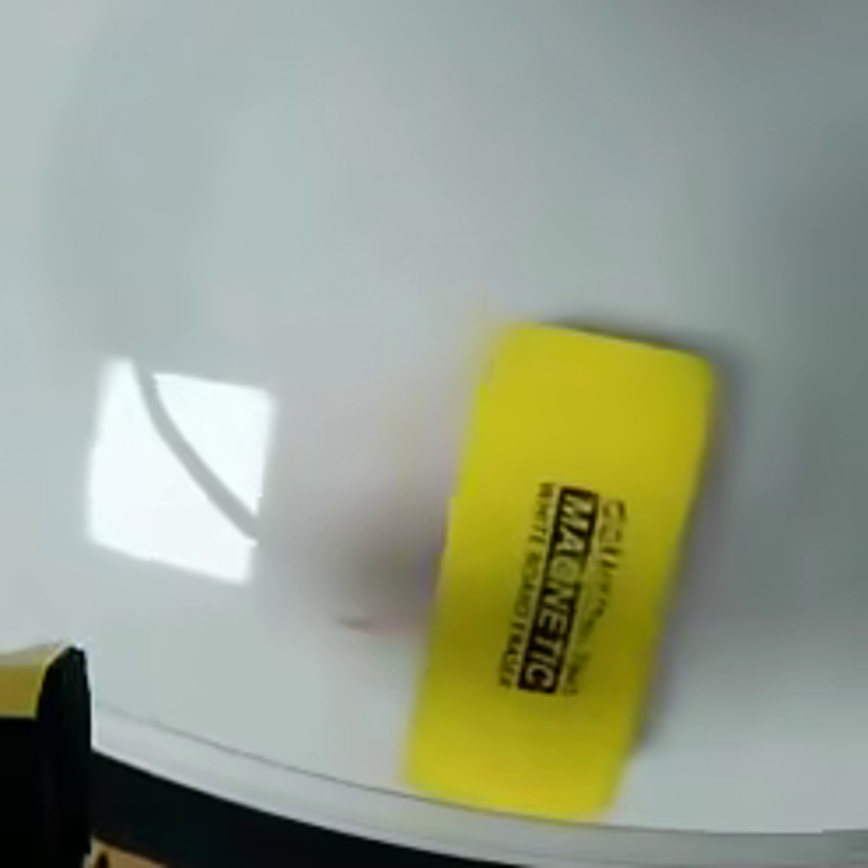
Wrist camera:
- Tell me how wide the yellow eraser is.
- 1.9 inches
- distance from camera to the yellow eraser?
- 5.9 inches
